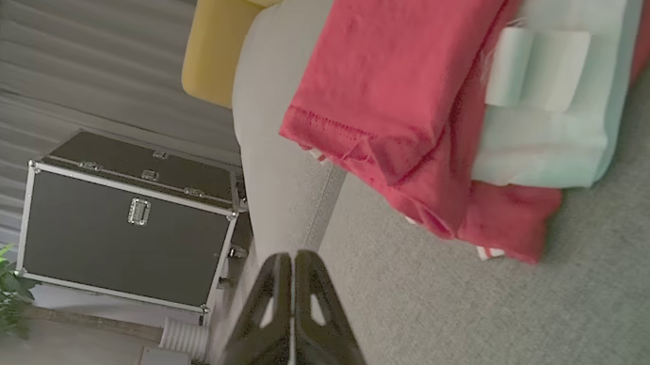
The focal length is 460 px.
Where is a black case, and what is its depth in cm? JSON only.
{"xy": [130, 205], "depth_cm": 269.4}
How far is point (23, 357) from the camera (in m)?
3.225
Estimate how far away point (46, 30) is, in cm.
330.9
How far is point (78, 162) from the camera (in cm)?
271.5
